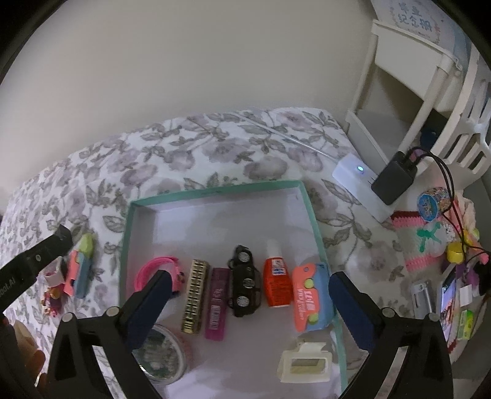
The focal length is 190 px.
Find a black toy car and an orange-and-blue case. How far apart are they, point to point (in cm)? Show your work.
Black toy car: pixel (244, 280), depth ≈ 17.4 cm
Orange-and-blue case: pixel (311, 296), depth ≈ 16.8 cm
Gap across the image ≈ 6.9 cm
Depth gap = 17.4 - 16.8 = 0.6 cm
Straight-line distance = sqrt(gap across the image^2 + depth gap^2) = sqrt(6.9^2 + 0.6^2) = 6.9 cm
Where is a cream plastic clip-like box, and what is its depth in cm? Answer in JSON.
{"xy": [303, 362], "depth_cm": 14.5}
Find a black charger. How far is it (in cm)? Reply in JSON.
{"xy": [394, 181], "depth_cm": 18.8}
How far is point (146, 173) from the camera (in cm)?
28.0
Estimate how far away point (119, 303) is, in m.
0.157
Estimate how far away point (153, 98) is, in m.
0.314
